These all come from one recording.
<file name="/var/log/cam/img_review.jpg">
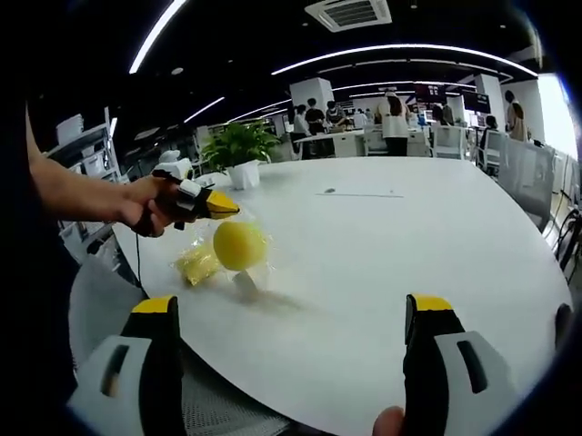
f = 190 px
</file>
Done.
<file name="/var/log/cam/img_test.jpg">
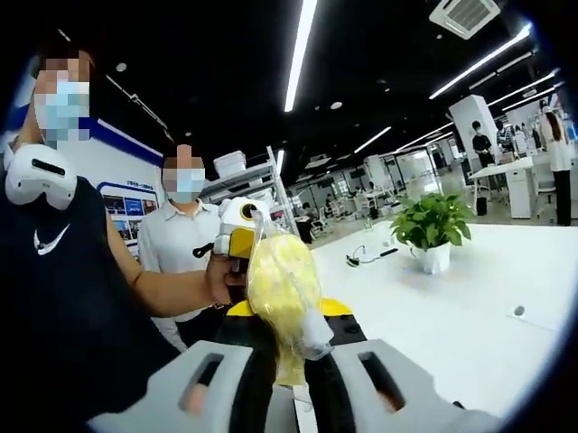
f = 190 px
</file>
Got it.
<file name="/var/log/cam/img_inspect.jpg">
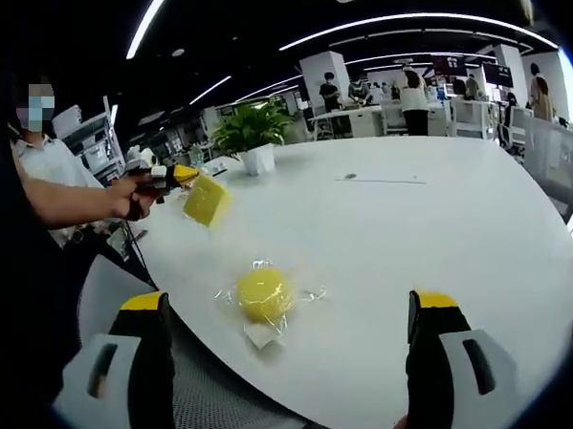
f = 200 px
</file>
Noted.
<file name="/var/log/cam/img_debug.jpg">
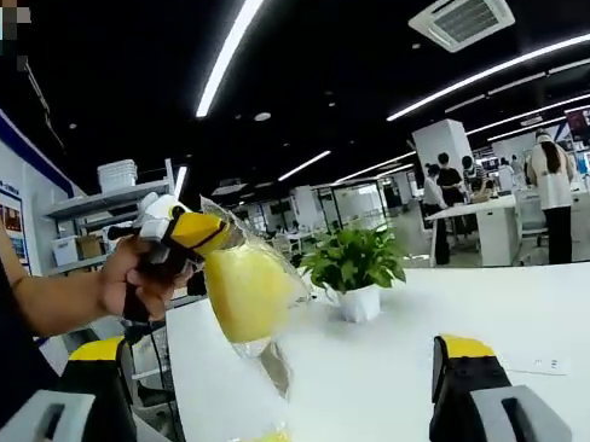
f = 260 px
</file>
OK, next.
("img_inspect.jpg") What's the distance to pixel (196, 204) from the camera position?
Roughly 35.3 cm.
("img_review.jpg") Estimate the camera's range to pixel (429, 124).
It's roughly 229.8 cm from the lens.
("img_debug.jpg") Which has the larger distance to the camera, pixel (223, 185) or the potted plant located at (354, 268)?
Farther: pixel (223, 185)
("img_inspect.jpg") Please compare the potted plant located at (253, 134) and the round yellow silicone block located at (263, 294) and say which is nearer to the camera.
The round yellow silicone block is nearer.
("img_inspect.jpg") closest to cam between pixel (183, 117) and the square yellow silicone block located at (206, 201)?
That would be the square yellow silicone block located at (206, 201).
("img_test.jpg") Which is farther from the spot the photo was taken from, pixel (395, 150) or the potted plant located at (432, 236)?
Pixel (395, 150) is farther.
